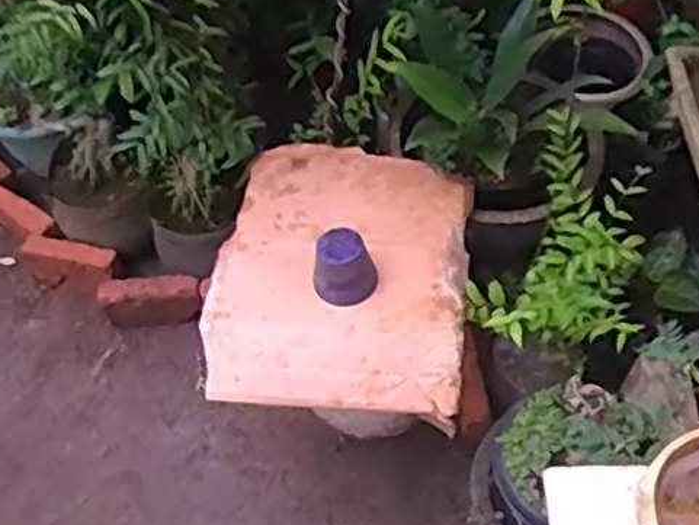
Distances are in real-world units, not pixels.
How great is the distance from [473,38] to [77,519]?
1162 millimetres

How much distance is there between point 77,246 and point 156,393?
0.36 metres

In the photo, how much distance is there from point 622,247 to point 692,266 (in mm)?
259

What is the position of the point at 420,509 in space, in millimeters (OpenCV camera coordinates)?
(126, 436, 1539)

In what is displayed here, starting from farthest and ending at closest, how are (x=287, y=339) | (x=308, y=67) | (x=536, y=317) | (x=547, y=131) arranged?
(x=308, y=67) > (x=547, y=131) > (x=287, y=339) > (x=536, y=317)

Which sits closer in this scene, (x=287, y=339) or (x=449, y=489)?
(x=287, y=339)

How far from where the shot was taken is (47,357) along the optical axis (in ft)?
5.75

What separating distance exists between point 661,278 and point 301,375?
0.67 m

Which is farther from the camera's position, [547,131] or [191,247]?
[191,247]

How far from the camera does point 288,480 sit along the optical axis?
1579mm

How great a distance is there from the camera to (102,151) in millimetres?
1676

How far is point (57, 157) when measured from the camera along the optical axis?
1.76 m

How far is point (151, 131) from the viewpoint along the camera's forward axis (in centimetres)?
147.3

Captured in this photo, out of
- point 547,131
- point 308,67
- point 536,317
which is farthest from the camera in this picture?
point 308,67

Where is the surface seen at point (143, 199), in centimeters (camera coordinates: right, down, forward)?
(-40.9, -12.4, 172.7)

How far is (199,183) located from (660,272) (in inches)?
33.80

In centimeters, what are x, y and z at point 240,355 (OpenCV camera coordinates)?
(-16.6, 14.2, 133.1)

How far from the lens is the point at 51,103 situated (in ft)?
5.49

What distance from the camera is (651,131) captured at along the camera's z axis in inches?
59.12

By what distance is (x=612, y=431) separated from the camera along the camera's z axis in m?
1.11

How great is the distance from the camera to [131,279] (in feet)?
5.82

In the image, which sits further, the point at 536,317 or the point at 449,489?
the point at 449,489

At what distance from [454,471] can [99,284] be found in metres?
0.79
